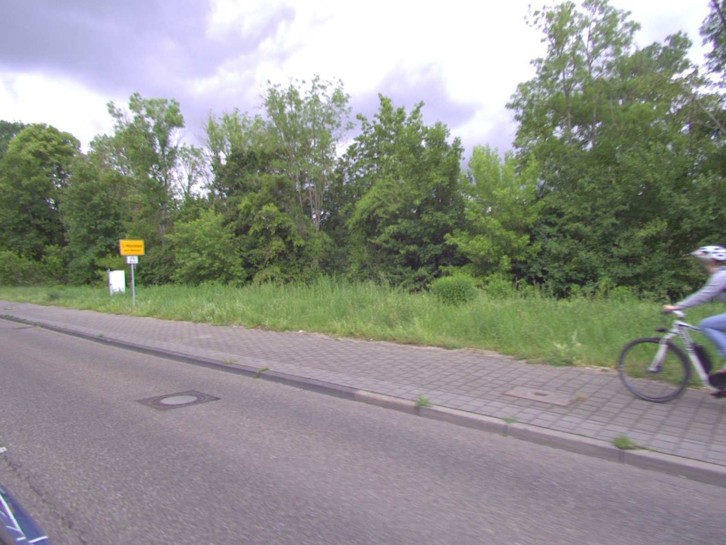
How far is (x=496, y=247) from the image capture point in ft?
69.9

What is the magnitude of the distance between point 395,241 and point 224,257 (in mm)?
14450

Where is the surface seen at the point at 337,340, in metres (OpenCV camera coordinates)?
(-0.53, 1.37, 9.56)

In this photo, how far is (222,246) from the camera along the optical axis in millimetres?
35274

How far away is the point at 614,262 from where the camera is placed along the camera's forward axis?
20.7 m

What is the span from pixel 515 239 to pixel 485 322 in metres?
14.0

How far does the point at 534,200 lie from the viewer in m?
24.1

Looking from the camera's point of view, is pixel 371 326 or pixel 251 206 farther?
pixel 251 206

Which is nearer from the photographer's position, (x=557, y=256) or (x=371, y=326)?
(x=371, y=326)

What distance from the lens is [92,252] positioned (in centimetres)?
4678

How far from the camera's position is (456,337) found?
859 cm

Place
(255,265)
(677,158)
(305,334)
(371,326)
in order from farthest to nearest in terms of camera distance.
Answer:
1. (255,265)
2. (677,158)
3. (305,334)
4. (371,326)

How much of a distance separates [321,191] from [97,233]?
27291 mm

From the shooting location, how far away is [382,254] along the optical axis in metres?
29.1

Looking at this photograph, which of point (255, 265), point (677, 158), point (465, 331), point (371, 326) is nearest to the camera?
point (465, 331)

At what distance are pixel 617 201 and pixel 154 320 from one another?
65.2ft

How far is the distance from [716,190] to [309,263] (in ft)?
80.3

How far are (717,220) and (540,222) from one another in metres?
7.68

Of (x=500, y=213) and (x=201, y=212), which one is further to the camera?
(x=201, y=212)

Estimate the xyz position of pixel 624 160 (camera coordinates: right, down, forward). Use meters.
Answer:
(11.91, -4.96, 20.80)

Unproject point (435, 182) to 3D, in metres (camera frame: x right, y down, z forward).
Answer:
(3.56, -4.32, 22.54)

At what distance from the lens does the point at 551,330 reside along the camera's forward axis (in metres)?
8.11

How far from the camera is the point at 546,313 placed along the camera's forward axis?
10.1 meters
